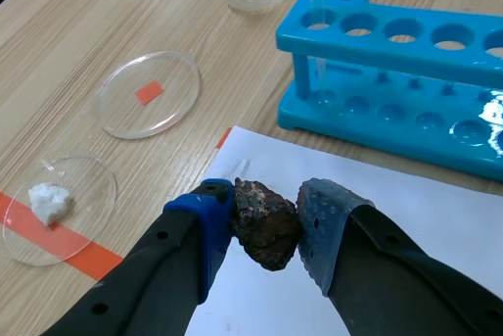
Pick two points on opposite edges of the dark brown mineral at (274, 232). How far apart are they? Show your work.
Actual size ≈ 2.6 cm
Endpoints: (235, 208), (296, 246)
Apparent size = √((296 - 235)² + (246 - 208)²) = 72 px
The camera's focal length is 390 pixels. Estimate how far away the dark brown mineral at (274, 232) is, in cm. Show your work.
Distance = focal length · actual size / apparent size = 390 · 2.6 / 72 = 14.1 cm
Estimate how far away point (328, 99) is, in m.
0.251
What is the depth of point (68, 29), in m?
0.400
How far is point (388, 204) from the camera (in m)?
0.217
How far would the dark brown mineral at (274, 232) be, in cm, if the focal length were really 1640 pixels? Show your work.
Distance = focal length · actual size / apparent size = 1640 · 2.6 / 72 = 59.2 cm
